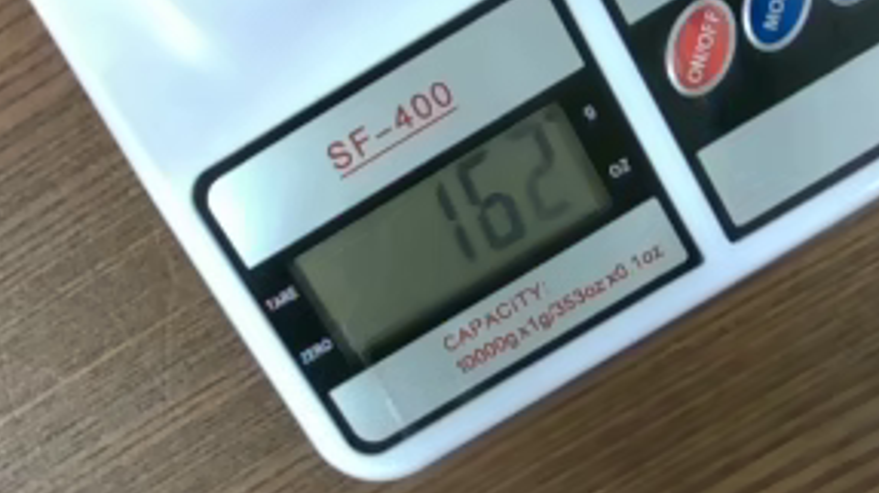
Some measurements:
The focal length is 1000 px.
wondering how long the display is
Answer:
5.1 centimetres
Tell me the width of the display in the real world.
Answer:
2.0 centimetres
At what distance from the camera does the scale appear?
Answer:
16.1 centimetres
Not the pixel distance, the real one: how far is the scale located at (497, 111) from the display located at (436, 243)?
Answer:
2.4 centimetres
